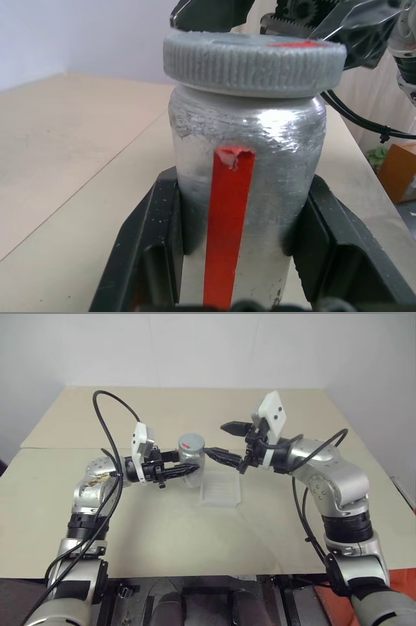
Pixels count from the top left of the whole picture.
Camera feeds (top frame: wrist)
**Question:** Can you tell how far the jar at [248, 156] is from the camera?
**Answer:** 58 mm.

**Question:** Which one is more distant from the lens: the point at [238, 298] or the lid at [253, 62]?
**Answer:** The point at [238, 298].

**Question:** What's the depth to the point at [193, 99]?
**Answer:** 61 mm.

**Question:** Which object, the point at [402, 230] or the point at [276, 172], has more distance to the camera?
**Answer:** The point at [402, 230].

**Question:** How far off is the smooth red strip at [226, 241] from whoever took this picture?
**Answer:** 68 mm.

**Question:** Check whether the distance from the camera to the point at [169, 192] exceeds 50 mm. Answer yes or no.
**Answer:** Yes.

**Question:** Find the distance between the point at [67, 208] and the camera.
**Answer:** 259 mm.

